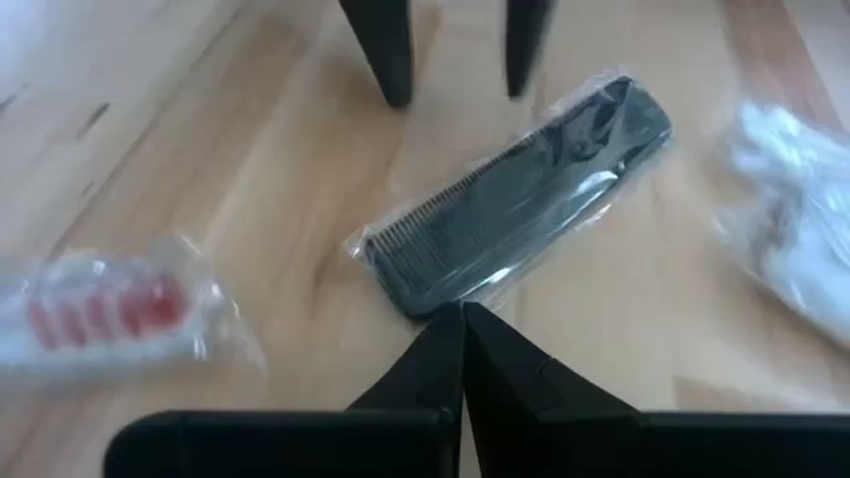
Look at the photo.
If a scanner swept across the photo starting from its right edge, which would it reach first, the red-and-white packet @ (113, 308) or the black comb @ (511, 187)?
The black comb.

Would panning the wrist camera slightly right bring the red-and-white packet @ (113, 308) nearer the image centre?
No.

To crop the black comb @ (511, 187) out of the photo while keeping the red-and-white packet @ (113, 308), which edge should you trim from: bottom or top?
Top.

